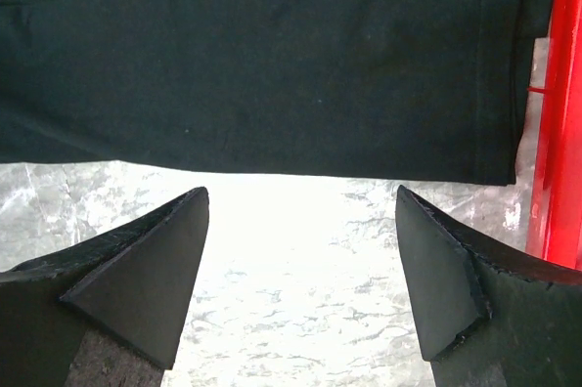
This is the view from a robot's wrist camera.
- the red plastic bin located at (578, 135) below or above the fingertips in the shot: above
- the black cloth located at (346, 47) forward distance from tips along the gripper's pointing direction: 12.4 cm
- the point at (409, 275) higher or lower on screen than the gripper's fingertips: lower
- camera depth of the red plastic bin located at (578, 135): 15.7 cm
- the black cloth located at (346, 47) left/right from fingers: 2.5 cm right
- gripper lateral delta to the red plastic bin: 11.4 cm right
